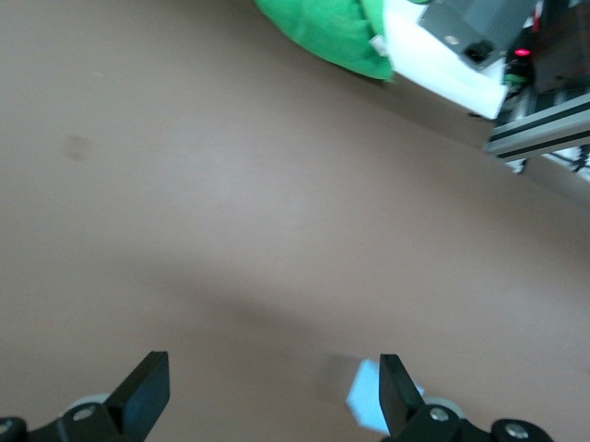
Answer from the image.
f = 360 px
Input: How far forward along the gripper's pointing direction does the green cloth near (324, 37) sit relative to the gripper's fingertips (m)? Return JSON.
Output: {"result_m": 0.275}
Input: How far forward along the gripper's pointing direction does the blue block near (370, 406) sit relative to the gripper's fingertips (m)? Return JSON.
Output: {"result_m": 0.305}
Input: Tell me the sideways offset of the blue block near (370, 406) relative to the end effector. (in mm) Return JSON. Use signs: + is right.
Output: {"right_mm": 109}
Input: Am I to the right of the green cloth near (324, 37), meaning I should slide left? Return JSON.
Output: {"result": false}
